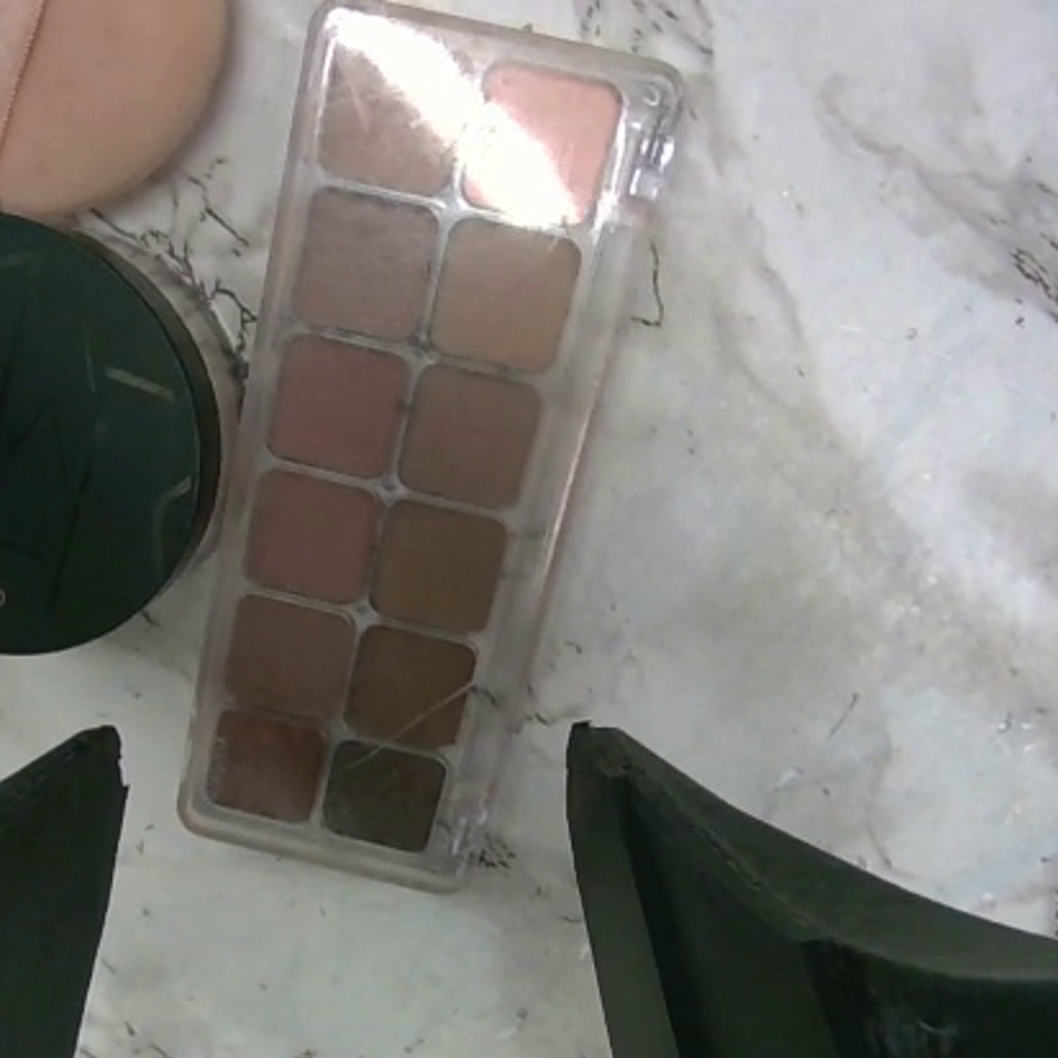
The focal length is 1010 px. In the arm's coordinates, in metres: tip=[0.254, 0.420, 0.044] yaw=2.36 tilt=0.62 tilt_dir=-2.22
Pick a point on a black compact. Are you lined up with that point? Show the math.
Black compact: pixel (6, 408)
Going straight down, the gripper lands at: (365, 705)
Error right in the image ~ -0.046 m
Error up in the image ~ 0.050 m
Image right, in the arm's axes = (cos(yaw), sin(yaw)) = (cos(2.36), sin(2.36)) = (-0.710, 0.704)
Image up, in the arm's axes = (-sin(yaw), cos(yaw)) = (-0.704, -0.710)
Move = error right * image right + error up * image up = -0.046 * (-0.710, 0.704) + 0.050 * (-0.704, -0.710) = (-0.003, -0.068) m
Goal = tip + move = (0.254, 0.420) + (-0.003, -0.068) = (0.251, 0.352) m
Length of the move = sqrt((-0.003)**2 + (-0.068)**2) = 0.068 m
Lined up (within 0.02 m)? 0.068 >= 0.02, so no
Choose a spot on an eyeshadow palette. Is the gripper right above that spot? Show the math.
Eyeshadow palette: pixel (472, 180)
Going straight down, the gripper lands at: (365, 705)
Error right in the image ~ 0.017 m
Error up in the image ~ 0.082 m
Image right, in the arm's axes = (cos(yaw), sin(yaw)) = (cos(2.36), sin(2.36)) = (-0.710, 0.704)
Image up, in the arm's axes = (-sin(yaw), cos(yaw)) = (-0.704, -0.710)
Move = error right * image right + error up * image up = 0.017 * (-0.710, 0.704) + 0.082 * (-0.704, -0.710) = (-0.070, -0.046) m
Goal = tip + move = (0.254, 0.420) + (-0.070, -0.046) = (0.184, 0.374) m
Length of the move = sqrt((-0.070)**2 + (-0.046)**2) = 0.084 m
Lined up (within 0.02 m)? 0.084 >= 0.02, so no
